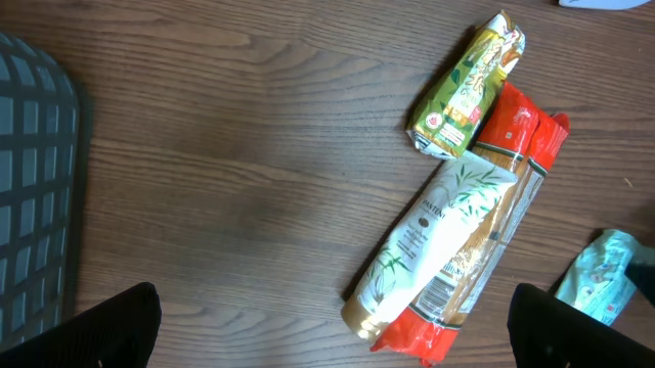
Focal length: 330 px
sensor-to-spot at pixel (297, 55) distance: 12.9 inches
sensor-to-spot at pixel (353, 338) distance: 14.9 inches
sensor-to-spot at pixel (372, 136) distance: 13.6 inches
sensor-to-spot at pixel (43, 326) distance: 11.3 inches
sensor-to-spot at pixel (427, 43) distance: 13.2 inches
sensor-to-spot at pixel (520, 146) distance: 12.1 inches
